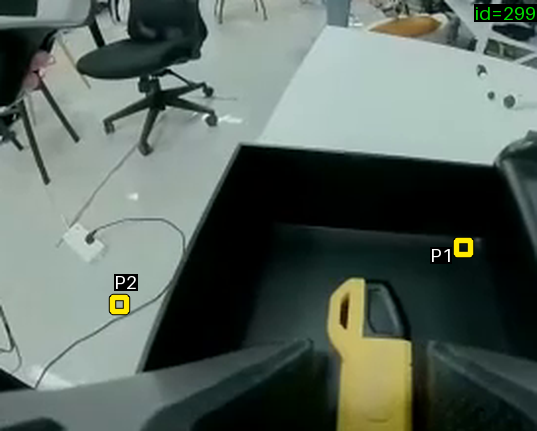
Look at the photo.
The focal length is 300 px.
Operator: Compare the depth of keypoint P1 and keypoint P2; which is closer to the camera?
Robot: keypoint P1
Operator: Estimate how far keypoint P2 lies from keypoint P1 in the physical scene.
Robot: 1.17 metres
